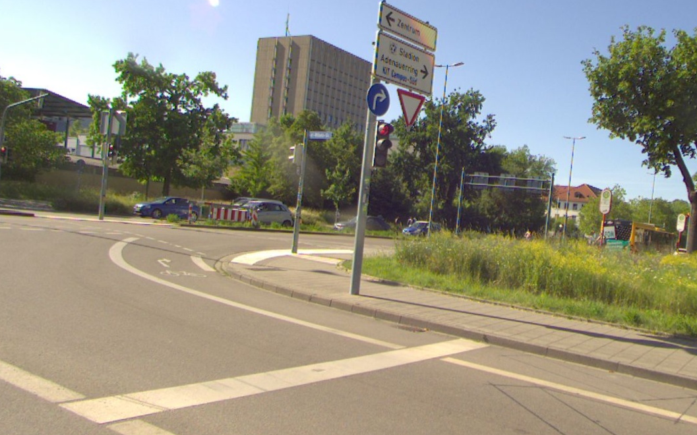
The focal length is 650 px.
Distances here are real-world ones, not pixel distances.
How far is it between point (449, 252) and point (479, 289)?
2.13 meters

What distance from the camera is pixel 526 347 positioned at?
9.05 meters

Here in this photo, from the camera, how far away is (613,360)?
8.43 meters

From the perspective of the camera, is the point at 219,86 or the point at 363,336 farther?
the point at 219,86

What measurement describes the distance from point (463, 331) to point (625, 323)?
3506 millimetres

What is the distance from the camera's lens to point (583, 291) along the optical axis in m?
13.1

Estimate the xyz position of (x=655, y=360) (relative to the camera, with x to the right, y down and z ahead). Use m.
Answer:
(4.31, 1.93, 8.62)

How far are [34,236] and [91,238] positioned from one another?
1.45 meters

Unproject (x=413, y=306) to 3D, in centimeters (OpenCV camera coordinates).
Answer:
(118, 152, 1149)

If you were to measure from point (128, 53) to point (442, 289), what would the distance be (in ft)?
152

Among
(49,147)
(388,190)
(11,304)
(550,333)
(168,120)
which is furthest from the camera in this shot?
(388,190)

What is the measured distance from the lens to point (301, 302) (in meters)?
11.6

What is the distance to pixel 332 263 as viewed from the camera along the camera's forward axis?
697 inches

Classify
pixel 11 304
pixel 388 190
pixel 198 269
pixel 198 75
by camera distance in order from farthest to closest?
pixel 388 190
pixel 198 75
pixel 198 269
pixel 11 304

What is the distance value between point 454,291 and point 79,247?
29.2ft

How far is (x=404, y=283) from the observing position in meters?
14.2

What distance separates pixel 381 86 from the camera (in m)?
12.1

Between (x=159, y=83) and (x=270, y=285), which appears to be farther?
(x=159, y=83)

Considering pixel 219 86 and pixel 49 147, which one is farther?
pixel 219 86

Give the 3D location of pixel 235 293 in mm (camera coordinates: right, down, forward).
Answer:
(-1961, 1298, 11801)

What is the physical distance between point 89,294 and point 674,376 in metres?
8.24

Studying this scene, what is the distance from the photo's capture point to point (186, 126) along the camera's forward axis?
172ft

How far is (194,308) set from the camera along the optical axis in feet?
32.3
